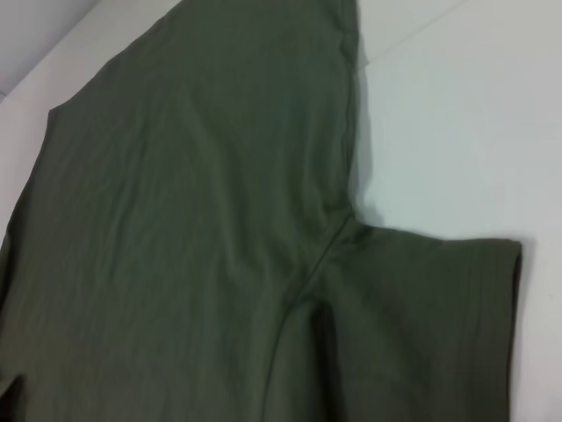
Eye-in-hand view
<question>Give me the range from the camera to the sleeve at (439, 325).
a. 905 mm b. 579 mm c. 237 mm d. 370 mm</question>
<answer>c. 237 mm</answer>
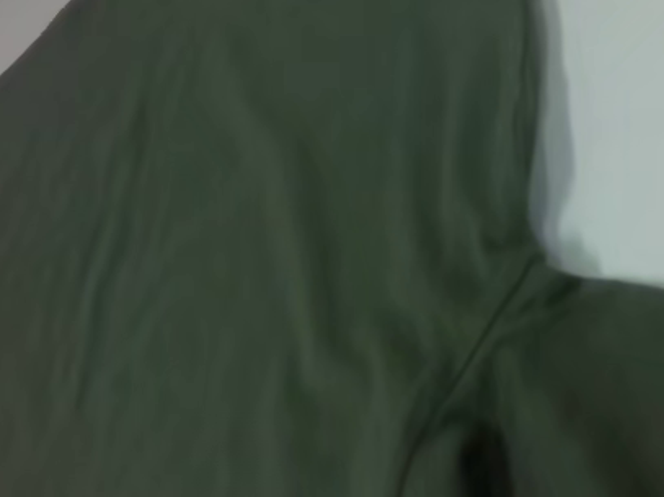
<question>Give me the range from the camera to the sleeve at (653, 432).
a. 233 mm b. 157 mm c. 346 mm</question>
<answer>a. 233 mm</answer>
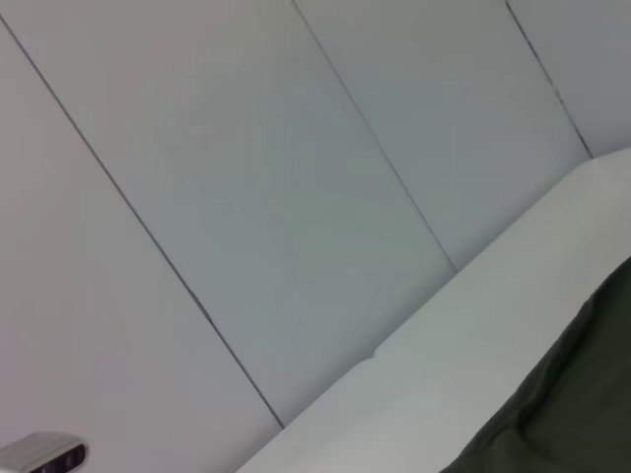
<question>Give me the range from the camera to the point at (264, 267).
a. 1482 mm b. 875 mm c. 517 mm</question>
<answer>b. 875 mm</answer>
